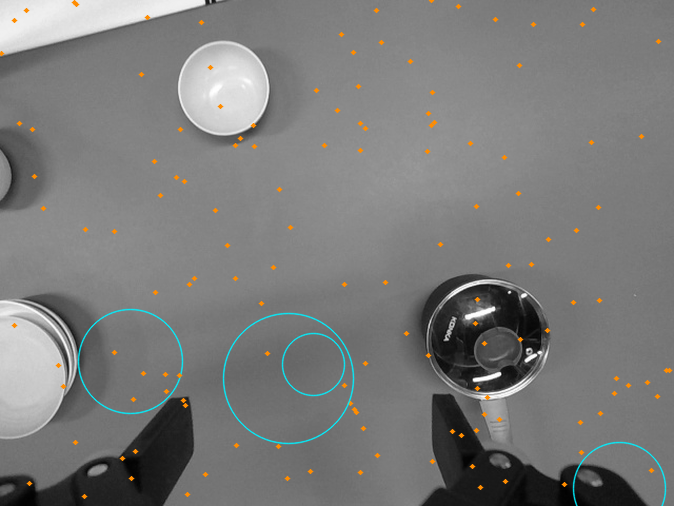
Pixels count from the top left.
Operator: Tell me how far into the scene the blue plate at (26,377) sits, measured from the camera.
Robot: 669 mm
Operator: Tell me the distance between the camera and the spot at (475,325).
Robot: 564 mm
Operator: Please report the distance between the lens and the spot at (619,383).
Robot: 651 mm
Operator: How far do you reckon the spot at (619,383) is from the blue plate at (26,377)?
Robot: 970 mm
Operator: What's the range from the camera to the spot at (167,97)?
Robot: 658 mm
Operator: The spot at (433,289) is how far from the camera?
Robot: 657 mm
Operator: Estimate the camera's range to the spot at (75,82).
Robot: 666 mm
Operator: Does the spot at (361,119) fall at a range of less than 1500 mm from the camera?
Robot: yes
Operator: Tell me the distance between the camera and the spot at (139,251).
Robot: 685 mm
